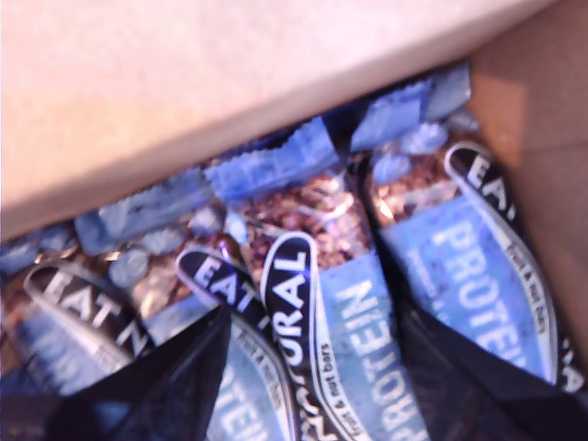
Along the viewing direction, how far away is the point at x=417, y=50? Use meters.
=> ~0.07 meters
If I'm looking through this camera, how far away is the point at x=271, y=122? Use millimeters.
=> ~89 millimeters
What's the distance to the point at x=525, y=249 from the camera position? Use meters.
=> ~0.12 meters
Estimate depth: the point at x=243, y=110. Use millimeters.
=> ~62 millimeters
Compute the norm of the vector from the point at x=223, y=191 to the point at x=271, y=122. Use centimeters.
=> ~3 centimeters
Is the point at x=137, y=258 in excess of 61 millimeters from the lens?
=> Yes
